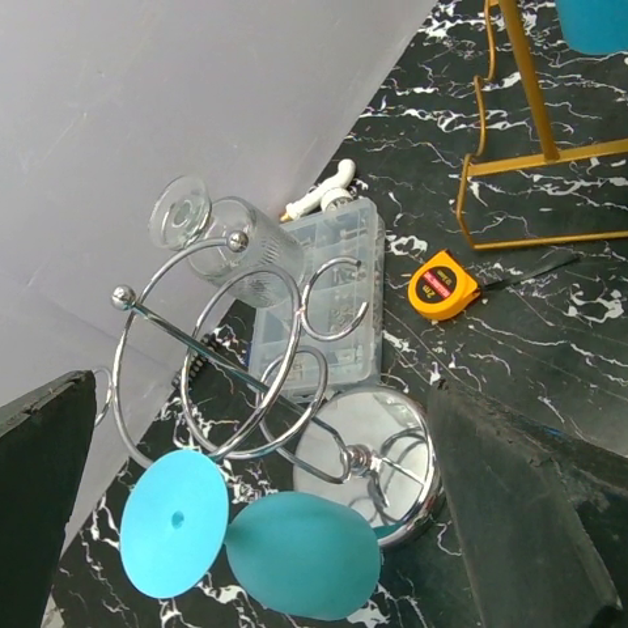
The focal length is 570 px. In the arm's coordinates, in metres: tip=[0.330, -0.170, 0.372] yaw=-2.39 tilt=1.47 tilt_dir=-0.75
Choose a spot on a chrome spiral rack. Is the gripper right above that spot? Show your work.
Chrome spiral rack: at (349, 471)
Going straight down, the gripper lands at: (547, 567)
Offset right in the picture ≈ -0.135 m
Offset up in the picture ≈ 0.087 m
Picture right, in the arm's axes = (cos(yaw), sin(yaw)) = (cos(-2.39), sin(-2.39)) = (-0.731, -0.683)
Picture up, in the arm's axes = (-sin(yaw), cos(yaw)) = (0.683, -0.731)
Move = offset right × picture right + offset up × picture up = -0.135 × (-0.731, -0.683) + 0.087 × (0.683, -0.731) = (0.158, 0.029) m
Target = tip + move = (0.330, -0.170) + (0.158, 0.029) = (0.488, -0.141) m
Length of the move = √(0.158² + 0.029²) = 0.161 m
Lined up (within 0.02 m)? 0.161 ≥ 0.02, so no
